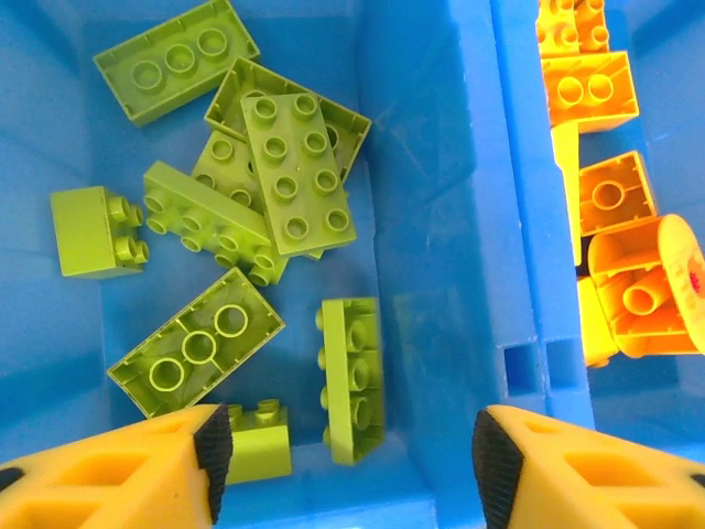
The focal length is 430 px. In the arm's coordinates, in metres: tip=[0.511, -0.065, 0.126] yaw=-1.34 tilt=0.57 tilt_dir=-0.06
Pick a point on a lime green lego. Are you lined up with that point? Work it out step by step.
Lime green lego: at (155, 72)
Where the gripper would land: (322, 376)
Offset right in the picture: about -0.069 m
Offset up in the picture: about 0.127 m
Picture right, in the arm's axes = (cos(yaw), sin(yaw)) = (cos(-1.34), sin(-1.34)) = (0.229, -0.973)
Picture up, in the arm's axes = (-sin(yaw), cos(yaw)) = (0.973, 0.229)
Move = offset right * picture right + offset up * picture up = -0.069 * (0.229, -0.973) + 0.127 * (0.973, 0.229) = (0.108, 0.096) m
Goal = tip + move = (0.511, -0.065) + (0.108, 0.096) = (0.619, 0.031) m
Length of the move = sqrt(0.108^2 + 0.096^2) = 0.144 m
Lined up (within 0.02 m)? 0.144 >= 0.02, so no
